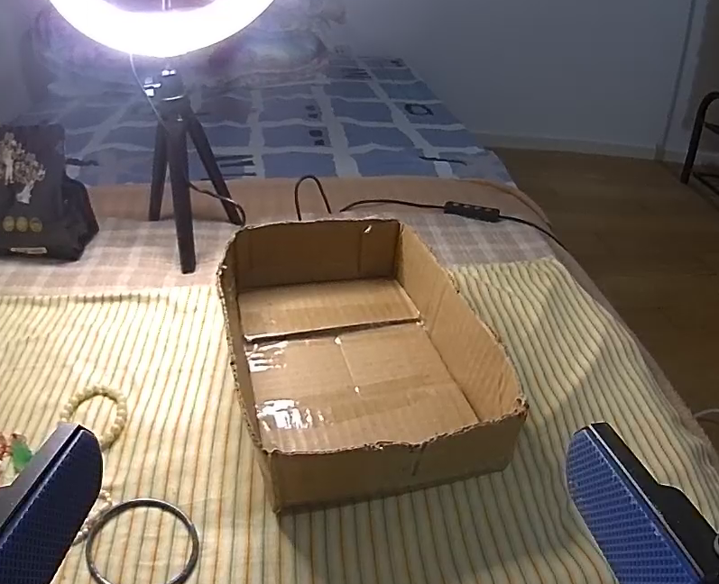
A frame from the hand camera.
The camera depth at the spot at (548,579) is 28.8 centimeters.
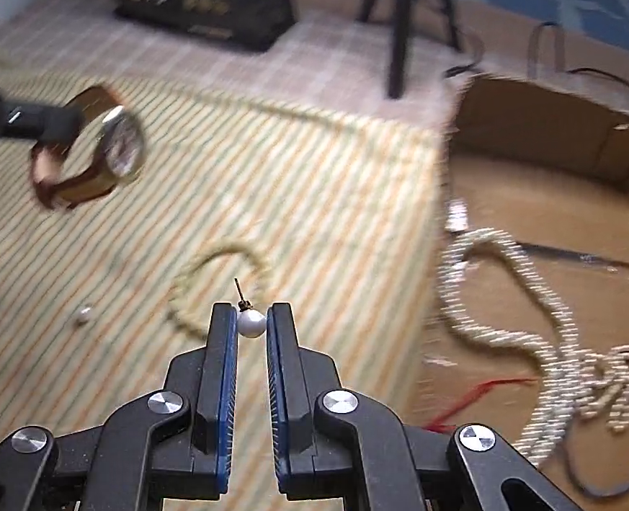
The camera depth at the spot at (62,142) is 17.1 centimeters.
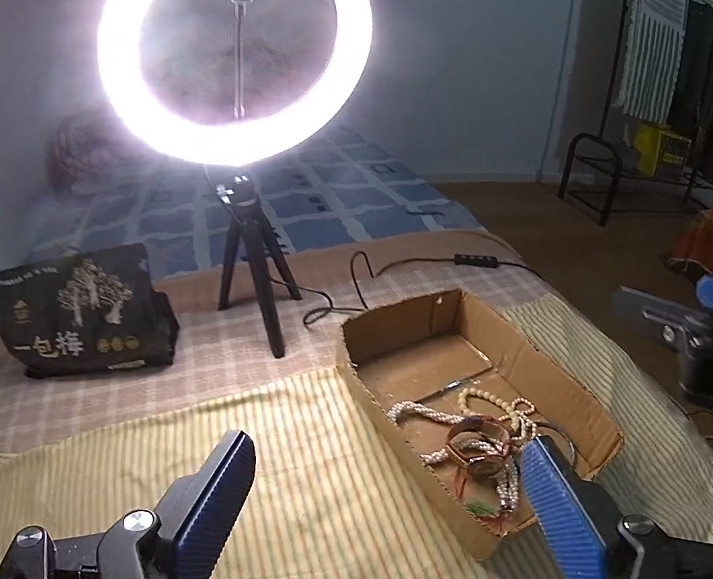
The camera depth at the spot at (570,256) is 141.9 centimeters.
